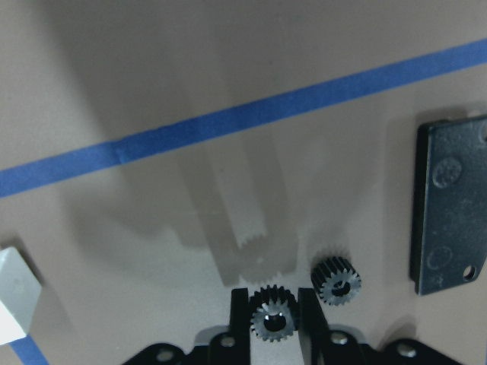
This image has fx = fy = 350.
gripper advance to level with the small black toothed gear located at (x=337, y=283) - 0.011 meters.
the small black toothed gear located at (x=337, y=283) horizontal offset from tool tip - Right 0.032 meters.
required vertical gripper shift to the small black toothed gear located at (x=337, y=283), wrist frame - Up 0.008 meters.
